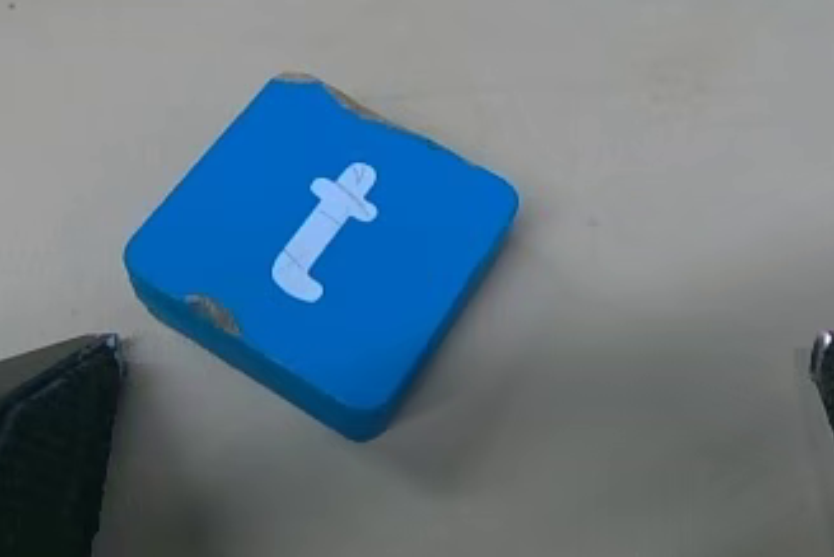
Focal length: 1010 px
The block seen at (324, 250) sits 10.1 centimeters from the camera.
The real width of the block seen at (324, 250) is roughly 3.1 centimeters.
